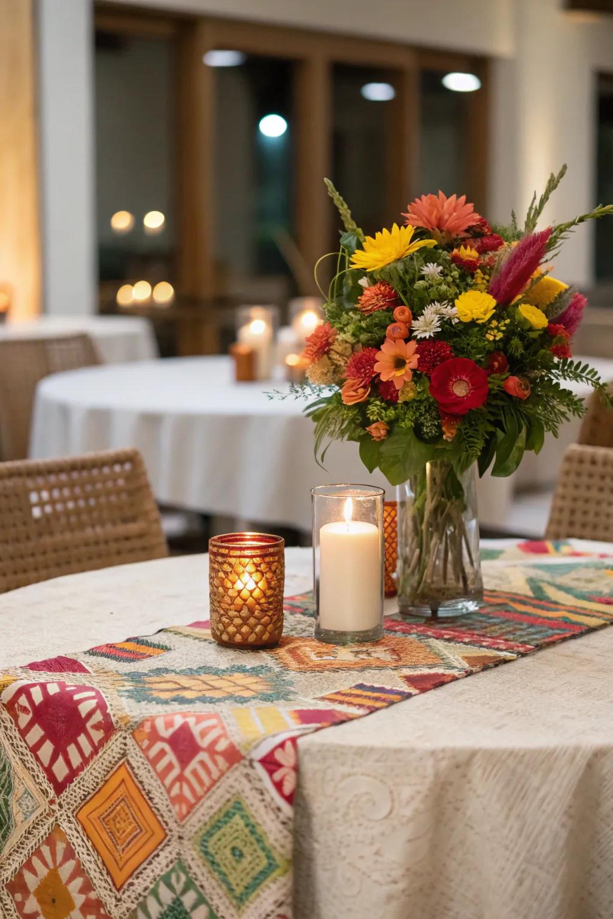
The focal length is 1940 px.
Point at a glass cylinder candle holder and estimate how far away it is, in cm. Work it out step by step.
Location: (348, 563)
Edge pixels: (346, 484), (349, 642)
Span in the image = √((349 - 346)² + (642 - 484)²) = 158 px
Real span ≈ 17.5 cm
Depth = focal length · real span / span in the image = 1940 · 17.5 / 158 = 214.9 cm
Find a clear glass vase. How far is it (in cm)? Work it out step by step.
Location: (439, 542)
Edge pixels: (439, 459), (439, 617)
Span in the image = 617 - 459 = 158 px
Real span ≈ 18.3 cm
Depth = focal length · real span / span in the image = 1940 · 18.3 / 158 = 224.7 cm
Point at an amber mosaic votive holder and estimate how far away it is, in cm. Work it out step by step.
Location: (246, 589)
Edge pixels: (246, 533), (246, 647)
Span in the image = 647 - 533 = 114 px
Real span ≈ 12.5 cm
Depth = focal length · real span / span in the image = 1940 · 12.5 / 114 = 212.7 cm
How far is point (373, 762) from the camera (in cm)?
190.2
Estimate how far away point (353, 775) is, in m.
1.90
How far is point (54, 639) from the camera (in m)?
2.19
